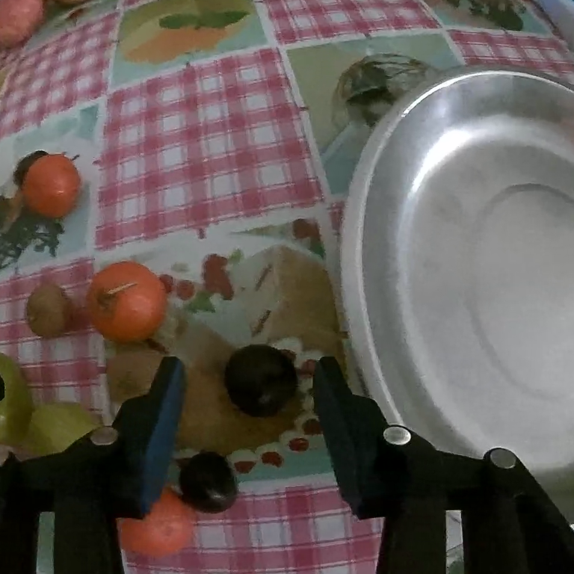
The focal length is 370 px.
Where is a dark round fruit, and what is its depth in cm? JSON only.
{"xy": [262, 381], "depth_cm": 13.4}
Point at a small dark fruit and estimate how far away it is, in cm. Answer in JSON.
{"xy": [208, 481], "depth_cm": 12.6}
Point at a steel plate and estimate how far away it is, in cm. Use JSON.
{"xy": [368, 231], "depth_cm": 13.4}
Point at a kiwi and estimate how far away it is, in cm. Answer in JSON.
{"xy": [47, 309], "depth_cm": 16.1}
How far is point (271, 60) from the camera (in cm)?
20.7
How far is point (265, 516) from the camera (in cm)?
13.4
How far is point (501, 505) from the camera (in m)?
0.051
